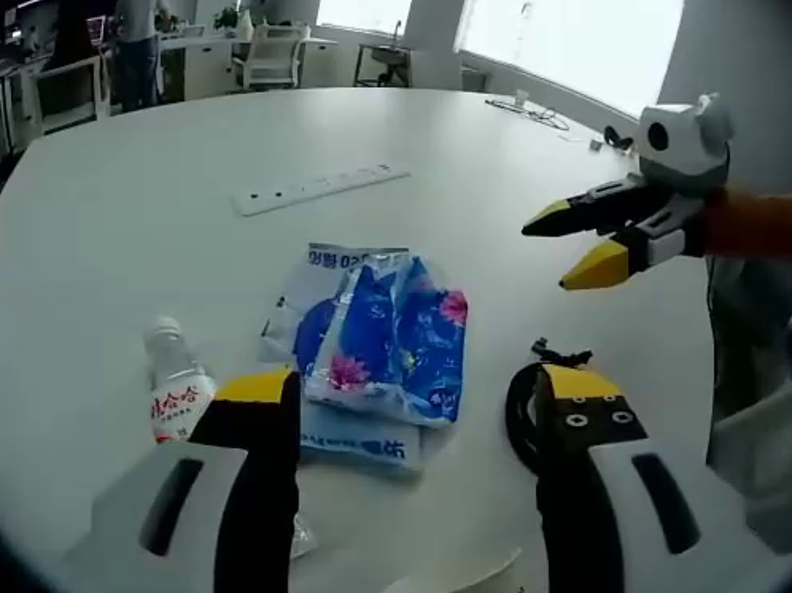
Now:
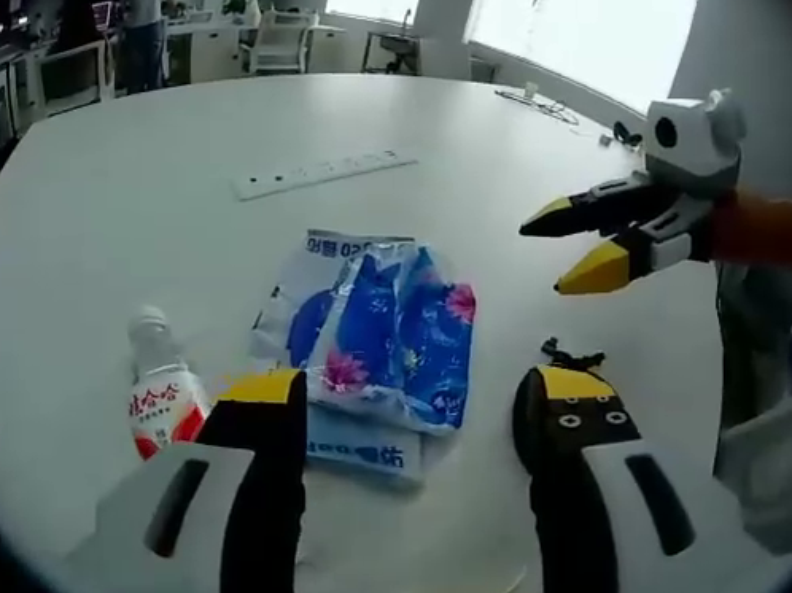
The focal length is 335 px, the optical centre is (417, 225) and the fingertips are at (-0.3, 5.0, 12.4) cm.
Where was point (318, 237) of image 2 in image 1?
[319, 250]
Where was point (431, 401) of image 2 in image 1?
[429, 397]
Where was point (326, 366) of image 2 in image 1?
[331, 368]
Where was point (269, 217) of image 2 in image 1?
[270, 231]
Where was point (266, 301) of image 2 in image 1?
[272, 310]
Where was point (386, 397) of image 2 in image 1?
[386, 393]
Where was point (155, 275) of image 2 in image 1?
[164, 289]
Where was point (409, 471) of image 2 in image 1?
[410, 462]
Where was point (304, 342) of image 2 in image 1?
[310, 347]
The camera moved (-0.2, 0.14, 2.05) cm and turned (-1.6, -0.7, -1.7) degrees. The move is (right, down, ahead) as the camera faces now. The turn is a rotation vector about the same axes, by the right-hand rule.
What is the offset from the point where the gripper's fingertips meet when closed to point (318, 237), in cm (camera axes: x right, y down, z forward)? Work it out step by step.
Match in image 1: (319, 250)
Lens distortion: small
Corrected for the turn = (319, 250) rotated by (1.6, 0.7, 1.7) degrees = (323, 238)
Parallax in x = 323 - 318 = 5 px, too small to triangulate
Estimated depth: about 29.9 cm
Right of the camera: about -9.1 cm
Down from the camera: about 1.1 cm
From the fingertips = (right, down, depth) - fingertips = (-9.1, 1.1, 29.9) - (-0.3, 5.0, 12.4) = (-8.8, -3.9, 17.5) cm
Between the fingers? no
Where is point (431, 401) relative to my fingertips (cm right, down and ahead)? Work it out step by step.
Match in image 1: (429, 397)
Lens distortion: noticeable, but triangulation still works here
Corrected for the turn = (429, 397) rotated by (1.6, 0.7, 1.7) degrees = (428, 386)
Parallax in y = 386 - 401 = -15 px
Pixels from centre = 386 - 225 = 161 px
Depth = (focal length * move down - pixels from centre * move ahead) / parallax = (335 * 0.14 - 161 * 2.05) / (-15) = (46.9 - 330.05) / (-15) = -283.15 / (-15) = 18.9 cm
Right of the camera: about 0.9 cm
Down from the camera: about 11.0 cm
From the fingertips = (right, down, depth) - fingertips = (0.9, 11.0, 18.9) - (-0.3, 5.0, 12.4) = (1.2, 6.0, 6.5) cm
Between the fingers? no
